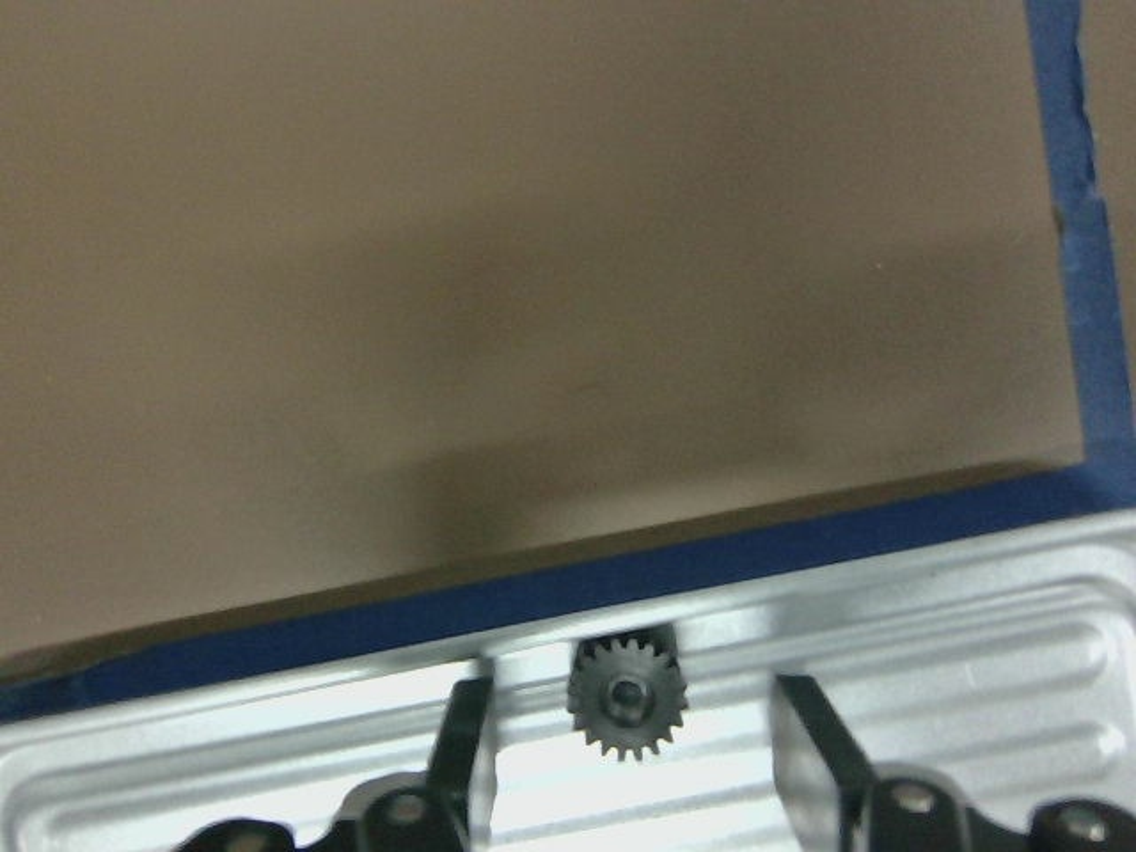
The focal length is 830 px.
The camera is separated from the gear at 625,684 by 14.5 cm.
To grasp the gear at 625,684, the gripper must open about 2.0 cm.
